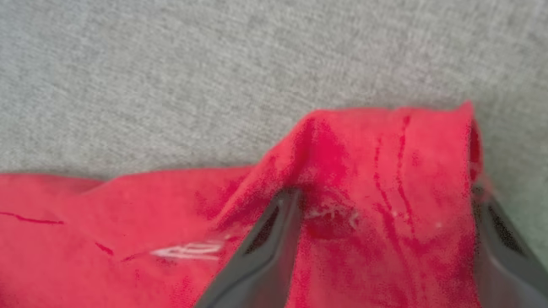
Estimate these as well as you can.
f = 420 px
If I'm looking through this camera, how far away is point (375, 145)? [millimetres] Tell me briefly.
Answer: 87 millimetres, roughly.
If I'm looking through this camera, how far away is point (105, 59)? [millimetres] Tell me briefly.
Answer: 135 millimetres, roughly.
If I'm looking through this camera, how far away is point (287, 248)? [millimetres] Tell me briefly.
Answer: 89 millimetres, roughly.
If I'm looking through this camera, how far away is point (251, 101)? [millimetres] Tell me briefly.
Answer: 112 millimetres, roughly.
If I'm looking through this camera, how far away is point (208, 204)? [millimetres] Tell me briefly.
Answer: 115 millimetres, roughly.
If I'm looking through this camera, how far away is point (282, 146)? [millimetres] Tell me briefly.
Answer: 100 millimetres, roughly.
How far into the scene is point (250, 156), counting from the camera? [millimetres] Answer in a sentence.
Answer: Its depth is about 112 millimetres.
